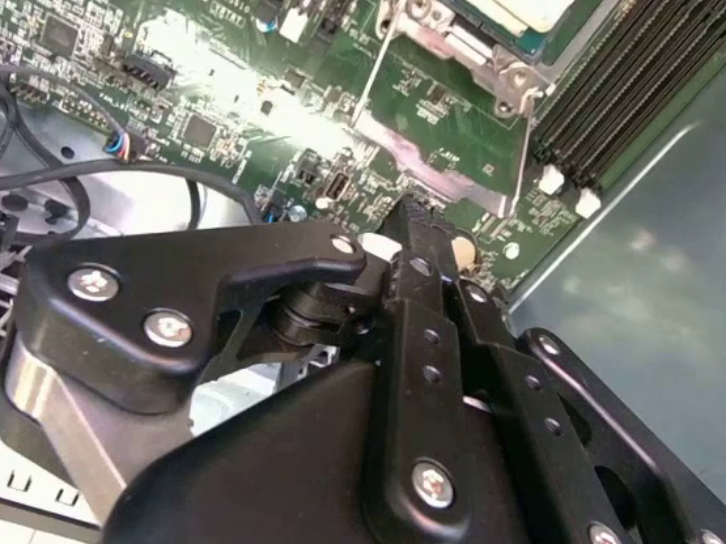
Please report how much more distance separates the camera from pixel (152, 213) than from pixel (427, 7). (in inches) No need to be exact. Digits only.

3

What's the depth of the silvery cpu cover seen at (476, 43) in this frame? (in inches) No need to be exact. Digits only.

7

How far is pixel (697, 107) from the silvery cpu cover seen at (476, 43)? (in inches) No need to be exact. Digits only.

4

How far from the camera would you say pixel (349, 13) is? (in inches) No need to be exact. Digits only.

7

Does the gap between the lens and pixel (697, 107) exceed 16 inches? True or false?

False

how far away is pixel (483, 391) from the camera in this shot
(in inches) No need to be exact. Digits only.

4

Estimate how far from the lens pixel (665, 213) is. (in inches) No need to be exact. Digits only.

8

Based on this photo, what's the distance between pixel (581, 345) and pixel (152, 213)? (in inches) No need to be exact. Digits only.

8

